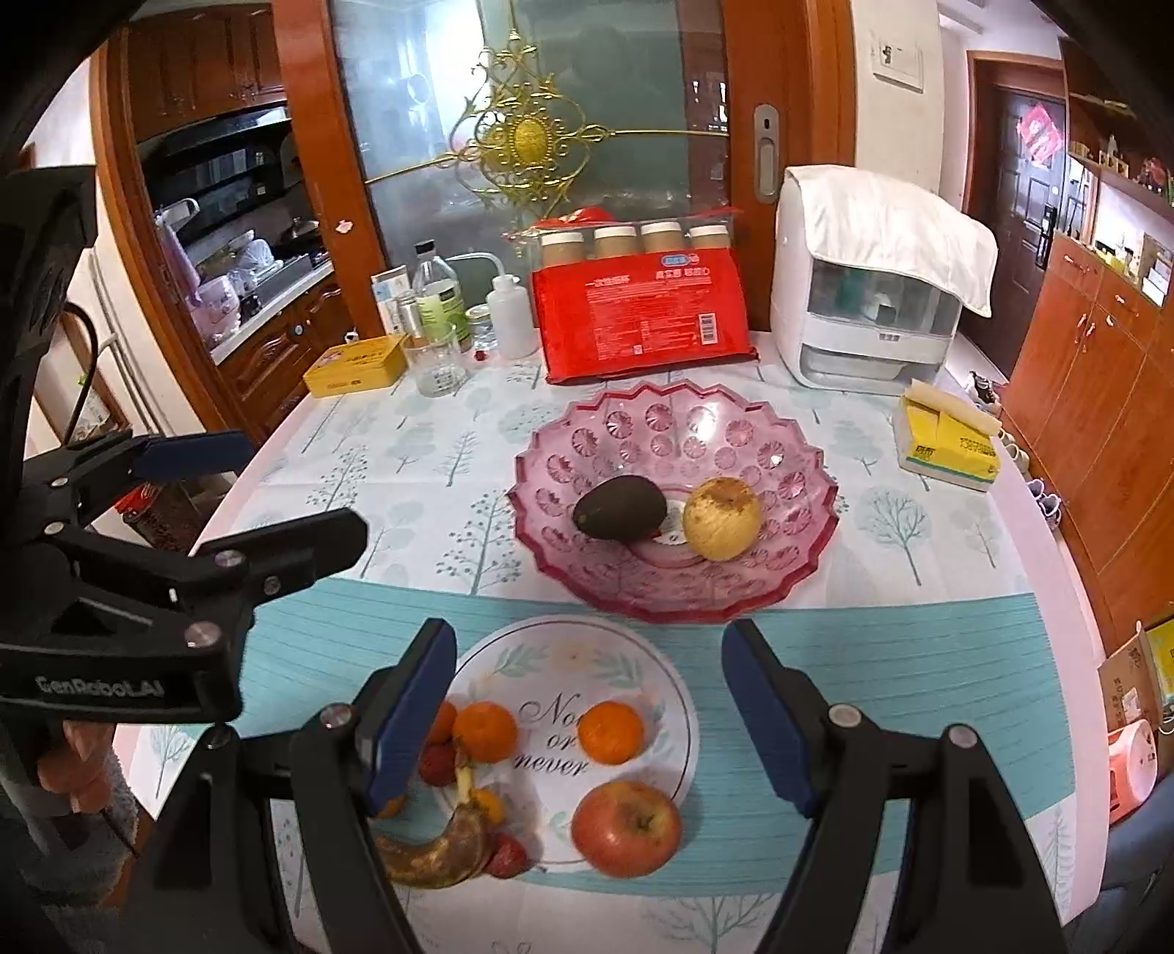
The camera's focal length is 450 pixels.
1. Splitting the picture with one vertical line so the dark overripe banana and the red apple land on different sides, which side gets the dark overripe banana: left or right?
Left.
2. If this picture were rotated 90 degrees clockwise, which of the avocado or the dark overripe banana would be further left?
The dark overripe banana.
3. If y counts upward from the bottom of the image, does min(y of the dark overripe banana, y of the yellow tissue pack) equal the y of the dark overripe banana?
Yes.
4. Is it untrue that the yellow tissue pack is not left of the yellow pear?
No.
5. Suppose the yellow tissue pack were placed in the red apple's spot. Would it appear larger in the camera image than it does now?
Yes.
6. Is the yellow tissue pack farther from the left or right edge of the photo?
Left.
